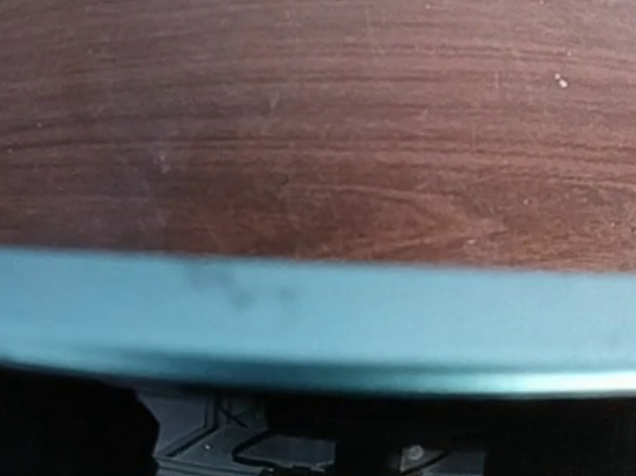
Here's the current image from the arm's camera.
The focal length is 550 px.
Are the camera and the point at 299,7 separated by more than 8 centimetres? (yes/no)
yes

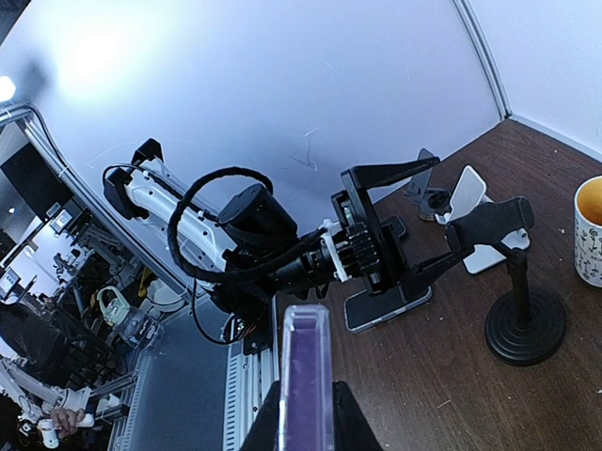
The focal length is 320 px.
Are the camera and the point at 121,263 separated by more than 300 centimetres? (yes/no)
no

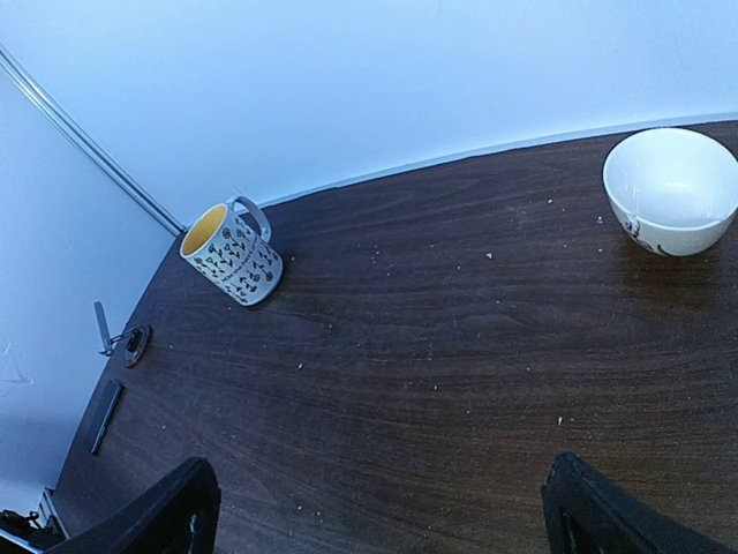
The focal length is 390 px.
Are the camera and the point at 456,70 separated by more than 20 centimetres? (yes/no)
yes

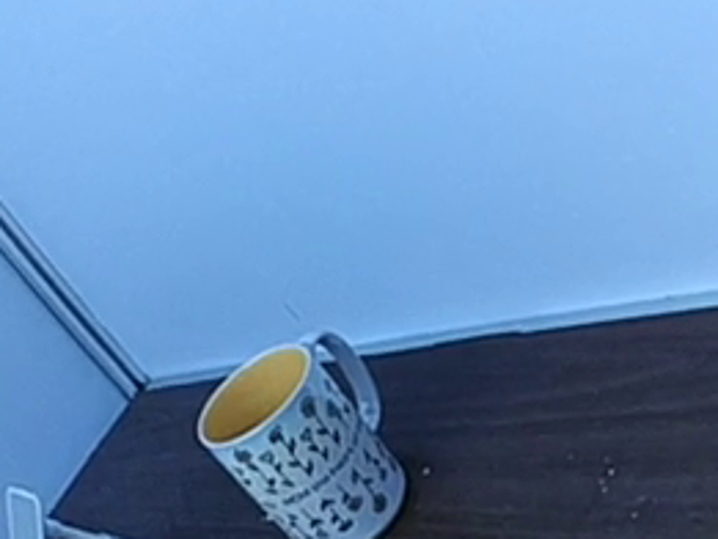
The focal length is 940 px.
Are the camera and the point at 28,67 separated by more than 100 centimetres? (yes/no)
no

